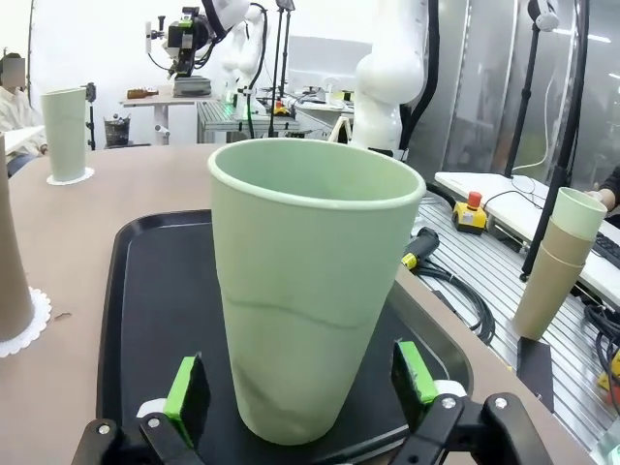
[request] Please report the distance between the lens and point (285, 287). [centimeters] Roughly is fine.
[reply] 11
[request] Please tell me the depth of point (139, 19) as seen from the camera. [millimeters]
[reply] 2195
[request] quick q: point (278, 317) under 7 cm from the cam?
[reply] nope
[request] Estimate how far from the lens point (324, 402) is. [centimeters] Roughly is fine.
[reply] 16
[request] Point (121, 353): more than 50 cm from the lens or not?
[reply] nope
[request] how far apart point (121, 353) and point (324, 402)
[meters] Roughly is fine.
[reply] 0.16
